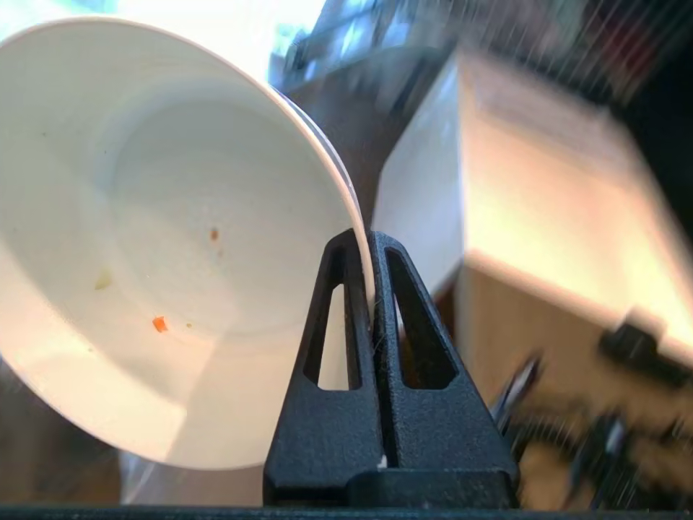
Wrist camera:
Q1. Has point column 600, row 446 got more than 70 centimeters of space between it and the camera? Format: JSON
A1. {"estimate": false}

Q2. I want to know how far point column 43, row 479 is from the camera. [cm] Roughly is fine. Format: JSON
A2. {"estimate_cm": 37}

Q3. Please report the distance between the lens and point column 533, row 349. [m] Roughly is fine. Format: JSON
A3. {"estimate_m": 0.47}

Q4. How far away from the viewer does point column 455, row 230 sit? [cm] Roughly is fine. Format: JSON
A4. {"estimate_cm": 61}

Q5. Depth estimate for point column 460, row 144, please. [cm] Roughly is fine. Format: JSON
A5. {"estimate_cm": 78}

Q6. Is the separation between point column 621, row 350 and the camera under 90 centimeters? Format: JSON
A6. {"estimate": true}

